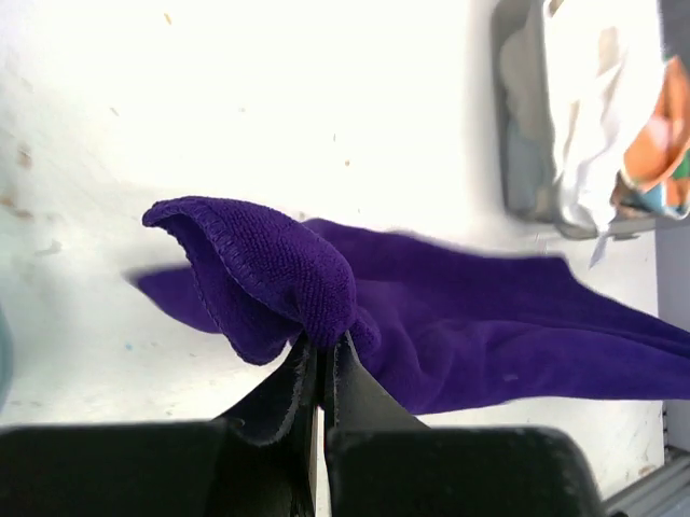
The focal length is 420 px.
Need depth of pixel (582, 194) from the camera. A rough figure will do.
417 mm.
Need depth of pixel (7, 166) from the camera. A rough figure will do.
289 mm.
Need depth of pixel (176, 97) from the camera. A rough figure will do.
337 mm.
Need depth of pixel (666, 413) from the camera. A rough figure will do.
711 mm.
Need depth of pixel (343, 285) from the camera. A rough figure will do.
135 mm.
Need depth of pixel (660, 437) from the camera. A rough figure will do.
678 mm.
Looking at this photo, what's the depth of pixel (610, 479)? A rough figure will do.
616 mm.
